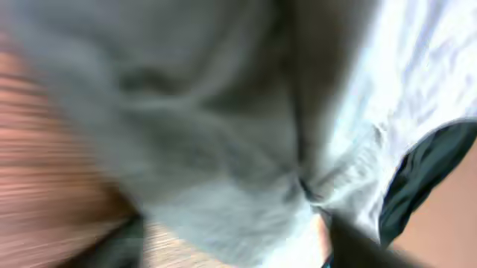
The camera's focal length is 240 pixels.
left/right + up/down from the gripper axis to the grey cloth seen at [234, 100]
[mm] 1 millimetre to the left, then 42 millimetres up
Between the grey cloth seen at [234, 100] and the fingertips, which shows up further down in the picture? the fingertips
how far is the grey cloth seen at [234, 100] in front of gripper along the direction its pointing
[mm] 21 millimetres
